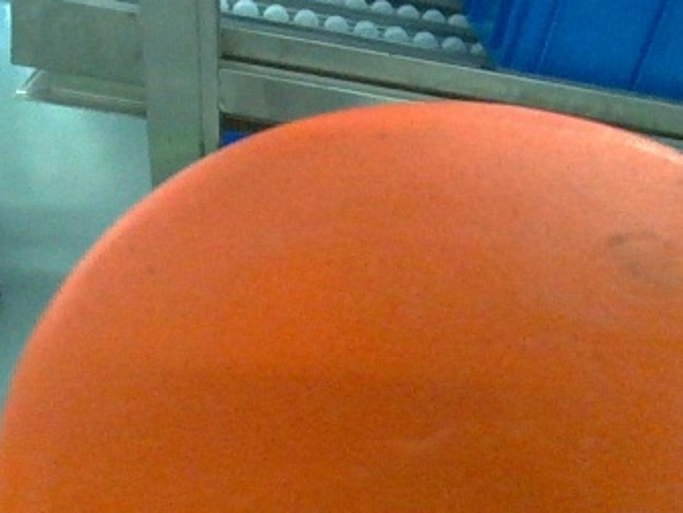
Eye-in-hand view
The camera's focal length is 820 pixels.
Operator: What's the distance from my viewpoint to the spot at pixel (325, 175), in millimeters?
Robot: 77 millimeters
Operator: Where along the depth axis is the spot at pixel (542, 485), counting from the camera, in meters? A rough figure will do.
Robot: 0.06 meters
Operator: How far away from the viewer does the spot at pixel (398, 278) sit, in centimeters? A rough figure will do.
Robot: 7 centimeters
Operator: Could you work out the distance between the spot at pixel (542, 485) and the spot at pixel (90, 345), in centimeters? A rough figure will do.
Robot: 4 centimeters
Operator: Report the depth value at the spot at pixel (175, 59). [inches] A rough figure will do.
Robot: 28 inches
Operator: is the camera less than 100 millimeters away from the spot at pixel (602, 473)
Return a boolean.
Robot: True
